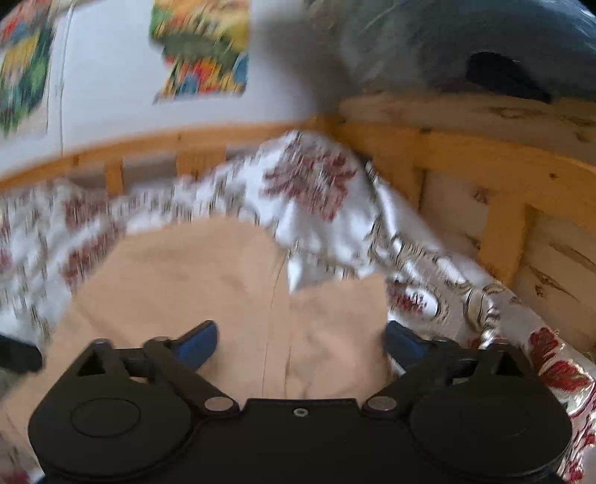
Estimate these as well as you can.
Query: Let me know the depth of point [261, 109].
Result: approx. 62.5 centimetres
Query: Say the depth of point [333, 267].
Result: approx. 31.7 centimetres
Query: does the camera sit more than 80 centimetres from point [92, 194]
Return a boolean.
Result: false
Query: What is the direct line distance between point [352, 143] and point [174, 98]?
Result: approx. 45.2 centimetres
